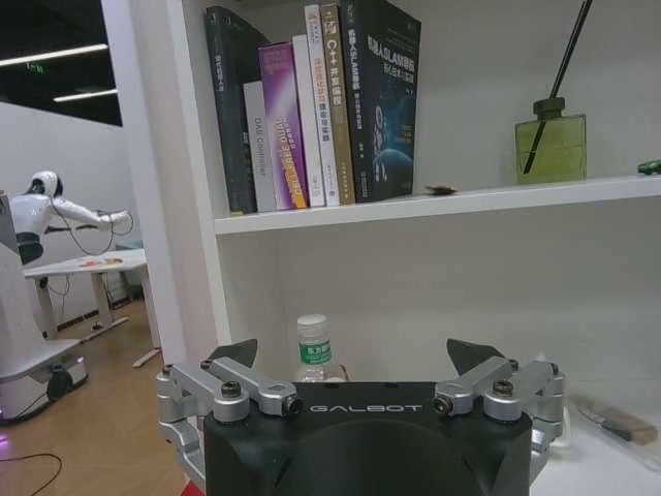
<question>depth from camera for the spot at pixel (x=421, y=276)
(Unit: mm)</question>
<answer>684 mm.</answer>
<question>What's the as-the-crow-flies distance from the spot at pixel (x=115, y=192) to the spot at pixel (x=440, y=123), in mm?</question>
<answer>That's roughly 4804 mm.</answer>
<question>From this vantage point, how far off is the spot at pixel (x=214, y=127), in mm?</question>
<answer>Roughly 496 mm from the viewpoint.</answer>
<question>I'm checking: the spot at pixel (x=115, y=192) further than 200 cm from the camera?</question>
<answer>yes</answer>
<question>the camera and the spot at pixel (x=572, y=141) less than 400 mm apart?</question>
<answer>no</answer>
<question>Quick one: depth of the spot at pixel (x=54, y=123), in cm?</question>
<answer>I'd estimate 396.8 cm.</answer>
